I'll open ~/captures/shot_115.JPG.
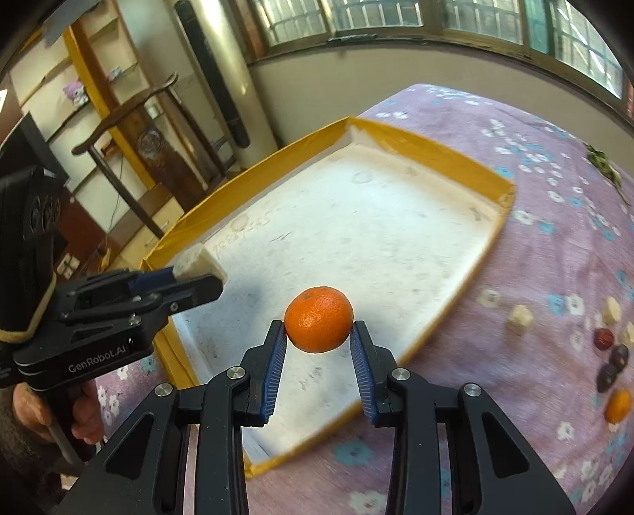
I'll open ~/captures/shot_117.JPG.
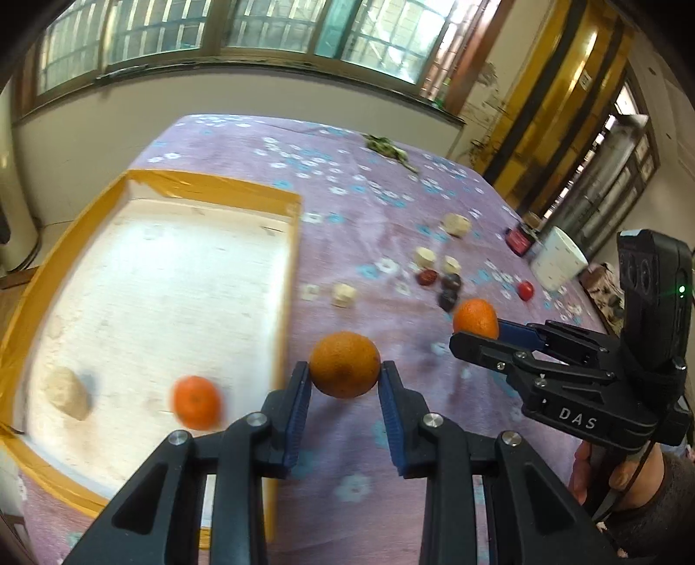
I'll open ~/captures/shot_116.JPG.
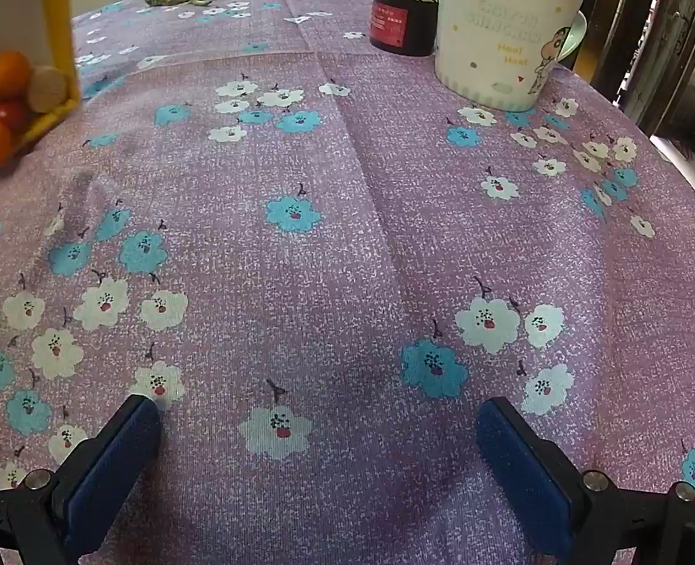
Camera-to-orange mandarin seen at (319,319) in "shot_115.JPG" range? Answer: That's 10.7 cm.
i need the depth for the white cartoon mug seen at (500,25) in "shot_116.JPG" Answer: I'd say 17.5 cm.
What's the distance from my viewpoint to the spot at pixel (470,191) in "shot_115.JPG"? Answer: 21.1 cm or so.
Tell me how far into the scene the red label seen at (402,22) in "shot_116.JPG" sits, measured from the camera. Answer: It's roughly 24.6 cm from the lens.
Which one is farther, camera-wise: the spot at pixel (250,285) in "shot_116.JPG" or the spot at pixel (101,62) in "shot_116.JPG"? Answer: The spot at pixel (101,62) in "shot_116.JPG" sits farther back.
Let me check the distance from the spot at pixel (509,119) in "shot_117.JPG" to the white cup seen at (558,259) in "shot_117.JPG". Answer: approx 134.5 cm
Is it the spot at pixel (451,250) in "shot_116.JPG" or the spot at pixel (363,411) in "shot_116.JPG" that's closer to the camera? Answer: It's the spot at pixel (363,411) in "shot_116.JPG".
